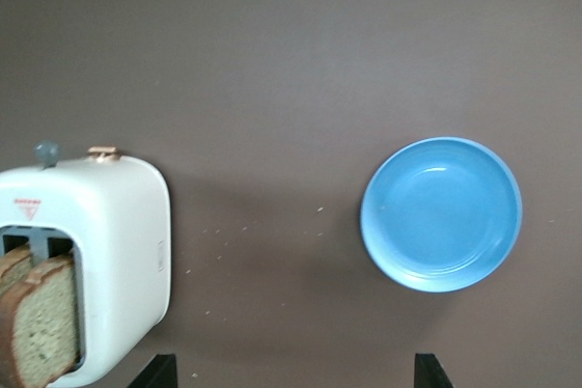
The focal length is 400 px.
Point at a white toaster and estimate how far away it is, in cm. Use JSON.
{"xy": [122, 237], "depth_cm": 40.5}
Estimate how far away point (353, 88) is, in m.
0.497
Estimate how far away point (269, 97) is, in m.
0.501
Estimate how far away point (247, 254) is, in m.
0.541
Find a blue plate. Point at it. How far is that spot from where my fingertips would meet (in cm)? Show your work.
Where the fingertips would meet: at (297, 361), depth: about 16.4 cm
Blue plate: at (441, 215), depth: about 51.9 cm
Forward = object depth - fingertip depth = 51.9 - 16.4 = 35.5 cm
Right of the fingertips: about 16.3 cm
Down from the fingertips: about -5.5 cm
Distance = sqrt(forward^2 + right^2 + down^2) = sqrt(35.5^2 + 16.3^2 + (-5.5)^2) = 39.4 cm
